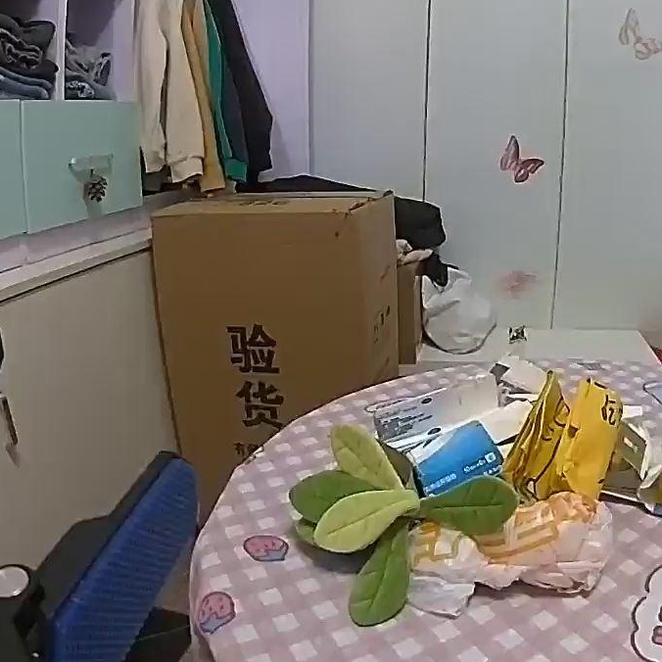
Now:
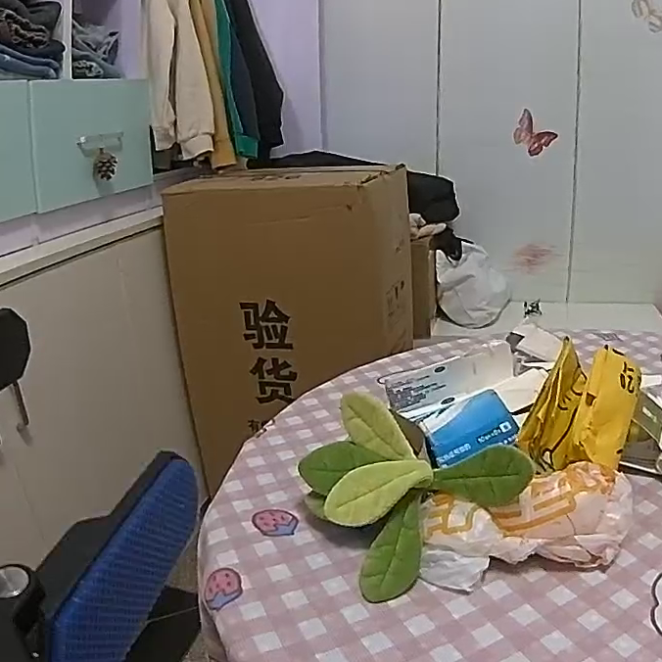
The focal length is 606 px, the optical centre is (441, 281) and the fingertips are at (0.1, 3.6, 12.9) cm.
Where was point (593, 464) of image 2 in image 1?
[575, 494]
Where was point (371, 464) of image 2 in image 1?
[360, 493]
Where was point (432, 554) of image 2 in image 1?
[419, 580]
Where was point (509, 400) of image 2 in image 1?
[494, 431]
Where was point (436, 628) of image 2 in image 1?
[423, 651]
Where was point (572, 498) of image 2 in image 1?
[555, 527]
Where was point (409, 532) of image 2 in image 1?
[397, 558]
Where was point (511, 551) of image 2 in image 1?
[496, 578]
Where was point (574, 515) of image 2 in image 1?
[556, 543]
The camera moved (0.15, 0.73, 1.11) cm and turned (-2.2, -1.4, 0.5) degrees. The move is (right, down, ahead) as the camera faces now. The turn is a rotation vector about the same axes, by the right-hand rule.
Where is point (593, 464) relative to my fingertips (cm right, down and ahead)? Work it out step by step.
Match in image 1: (575, 494)
Lens distortion: too large to triangulate
Depth by eye: about 30.7 cm
Right of the camera: about 8.2 cm
Down from the camera: about 9.8 cm
Offset = (right, down, depth) - fingertips = (8.2, 9.8, 30.7) - (0.1, 3.6, 12.9) = (8.1, 6.2, 17.8) cm
Between the fingers? no
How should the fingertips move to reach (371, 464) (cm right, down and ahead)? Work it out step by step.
Match in image 1: (360, 493)
Lens distortion: small
Corrected for the turn = (360, 493) rotated by (2.2, 1.4, -0.5) degrees = (378, 467)
Shift in x = 378 - 371 = 7 px, too small to triangulate
Depth by eye: about 33.3 cm
Right of the camera: about -4.0 cm
Down from the camera: about 10.5 cm
Offset = (right, down, depth) - fingertips = (-4.0, 10.5, 33.3) - (0.1, 3.6, 12.9) = (-4.1, 6.9, 20.4) cm
Between the fingers? no
